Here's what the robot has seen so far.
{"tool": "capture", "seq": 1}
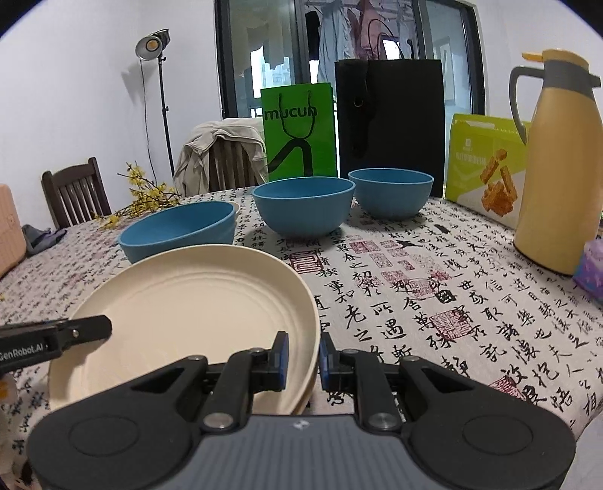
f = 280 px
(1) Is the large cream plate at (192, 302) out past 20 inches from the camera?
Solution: nope
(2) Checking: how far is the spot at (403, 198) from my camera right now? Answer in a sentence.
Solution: The depth is 16.3 inches.
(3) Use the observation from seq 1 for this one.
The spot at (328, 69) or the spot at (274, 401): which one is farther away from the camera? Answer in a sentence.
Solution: It would be the spot at (328, 69).
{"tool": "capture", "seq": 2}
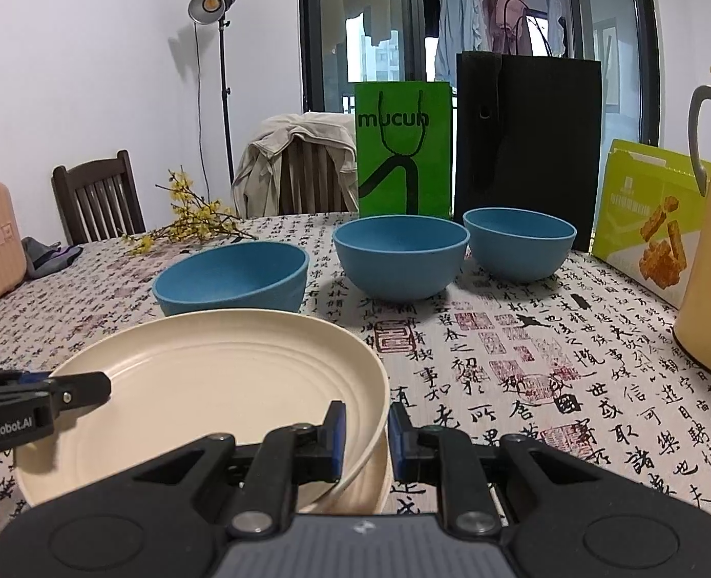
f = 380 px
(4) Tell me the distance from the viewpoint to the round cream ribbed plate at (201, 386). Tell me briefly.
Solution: Close to 7.7 inches.
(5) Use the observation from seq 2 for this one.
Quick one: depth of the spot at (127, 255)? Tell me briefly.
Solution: Roughly 27.5 inches.
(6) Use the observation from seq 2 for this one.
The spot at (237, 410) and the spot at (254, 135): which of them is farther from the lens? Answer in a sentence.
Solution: The spot at (254, 135) is more distant.
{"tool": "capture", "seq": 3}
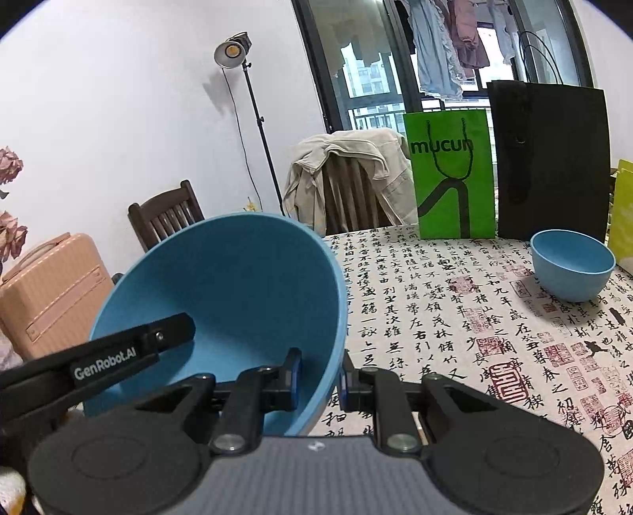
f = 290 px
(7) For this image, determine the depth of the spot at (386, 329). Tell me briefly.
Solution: Depth: 15.9 inches.
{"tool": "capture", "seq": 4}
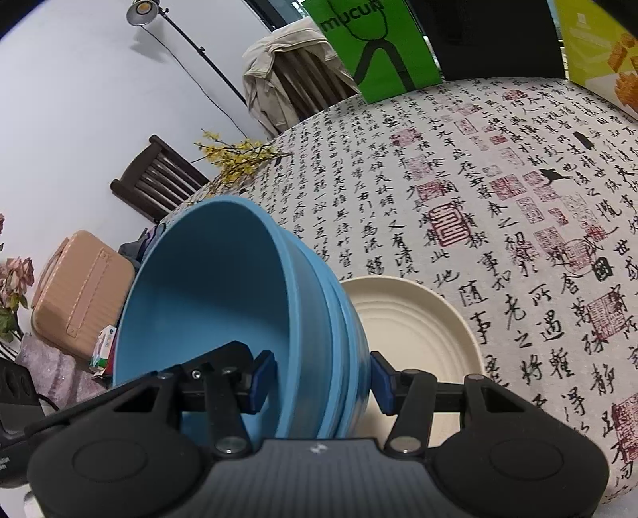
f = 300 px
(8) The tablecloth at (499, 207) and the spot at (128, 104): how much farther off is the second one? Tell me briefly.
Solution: Approximately 30.3 inches.
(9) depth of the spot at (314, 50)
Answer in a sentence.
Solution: That's 37.7 inches.
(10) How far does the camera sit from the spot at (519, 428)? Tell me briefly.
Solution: Looks like 2.1 inches.
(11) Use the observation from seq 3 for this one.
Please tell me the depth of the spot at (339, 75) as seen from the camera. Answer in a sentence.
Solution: I'd say 68.9 inches.
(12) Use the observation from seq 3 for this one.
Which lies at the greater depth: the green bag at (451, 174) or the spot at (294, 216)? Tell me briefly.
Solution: Looks like the spot at (294, 216).
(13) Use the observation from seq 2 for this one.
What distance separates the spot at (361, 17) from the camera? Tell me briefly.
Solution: Approximately 75.7 inches.
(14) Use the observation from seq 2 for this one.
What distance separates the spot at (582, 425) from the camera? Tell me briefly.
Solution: Somewhere near 9.1 inches.
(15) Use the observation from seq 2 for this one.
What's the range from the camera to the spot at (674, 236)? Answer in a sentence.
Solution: That's 14.8 inches.
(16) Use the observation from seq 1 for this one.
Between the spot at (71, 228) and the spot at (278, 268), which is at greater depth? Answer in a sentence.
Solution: The spot at (71, 228) sits farther back.
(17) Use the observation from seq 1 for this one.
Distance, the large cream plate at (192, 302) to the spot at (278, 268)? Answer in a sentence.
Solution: My estimate is 2.9 inches.
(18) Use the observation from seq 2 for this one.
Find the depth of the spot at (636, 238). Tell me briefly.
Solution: Close to 17.7 inches.
